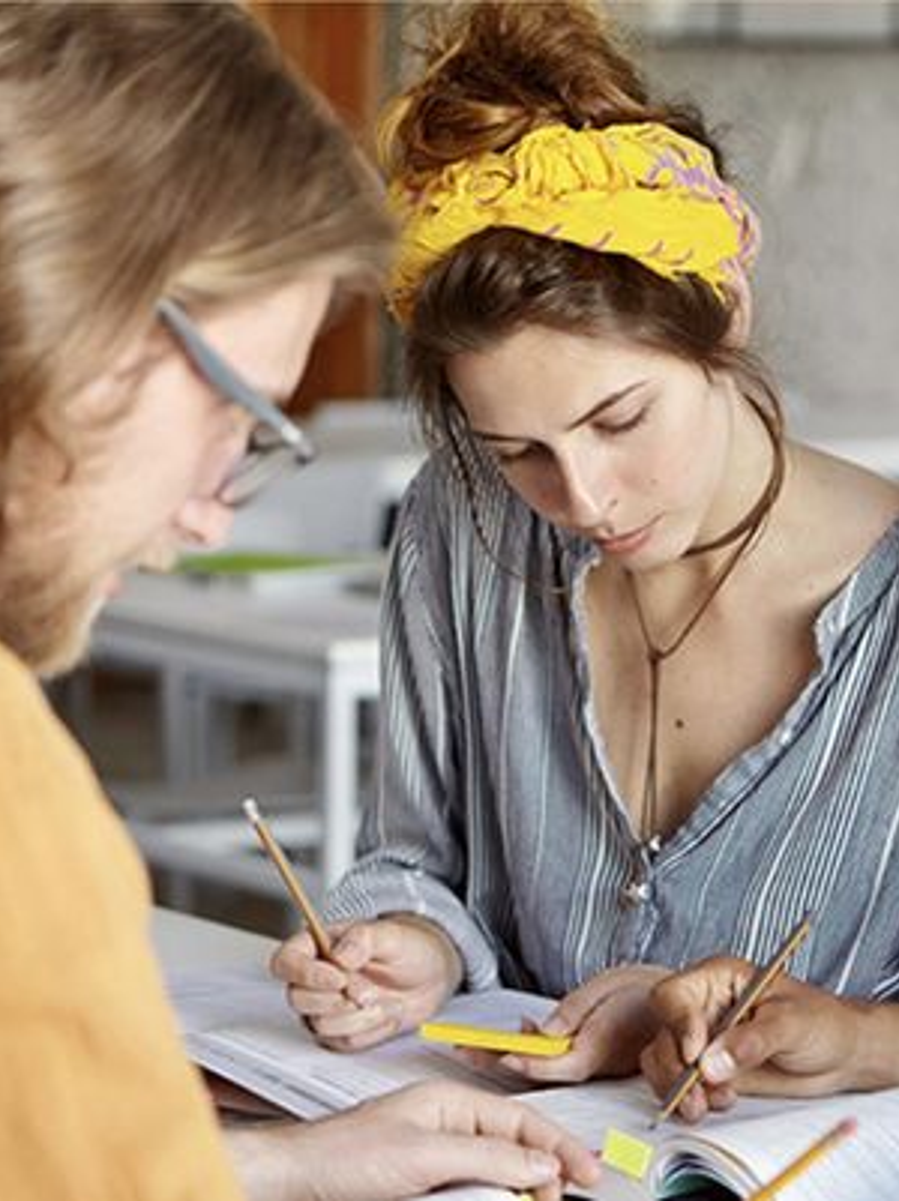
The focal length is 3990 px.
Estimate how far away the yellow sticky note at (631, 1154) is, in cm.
210.1
